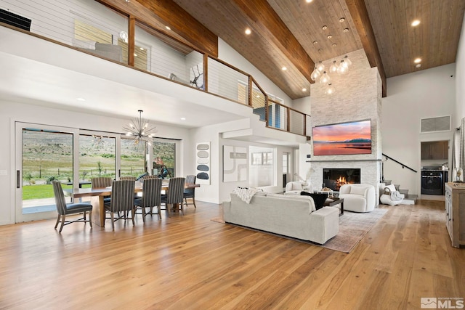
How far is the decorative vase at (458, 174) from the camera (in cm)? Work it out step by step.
Edges: (458, 167), (458, 182)
Physical size ≈ 27.5 cm
Size in the image = 182 - 167 = 15 px
Focal length ≈ 230 px
Distance = focal length · physical size / size in the image = 230 · 27.5 / 15 = 421.7 cm
